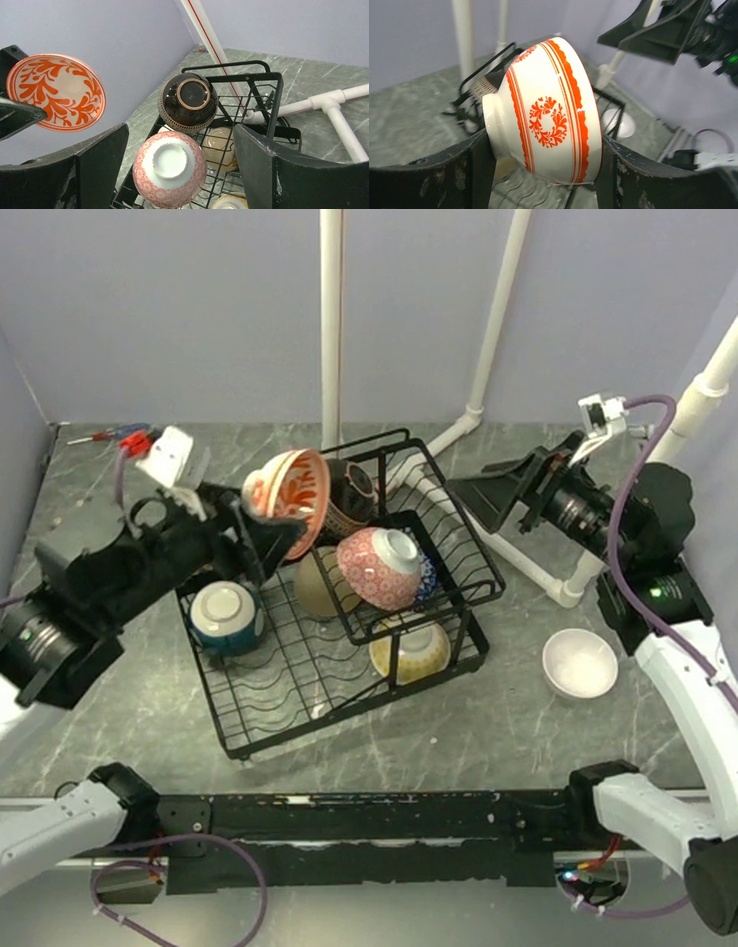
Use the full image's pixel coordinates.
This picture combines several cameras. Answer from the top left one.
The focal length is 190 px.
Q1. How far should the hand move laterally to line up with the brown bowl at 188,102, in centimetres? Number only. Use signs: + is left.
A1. -0.6

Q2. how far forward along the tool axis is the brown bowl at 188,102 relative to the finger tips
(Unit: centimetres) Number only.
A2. 11.1

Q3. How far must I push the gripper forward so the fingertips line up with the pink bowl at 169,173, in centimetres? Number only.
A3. 0.6

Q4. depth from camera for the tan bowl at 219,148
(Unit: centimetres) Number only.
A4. 44.1

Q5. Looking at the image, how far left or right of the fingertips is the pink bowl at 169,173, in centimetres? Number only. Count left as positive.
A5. 1.8

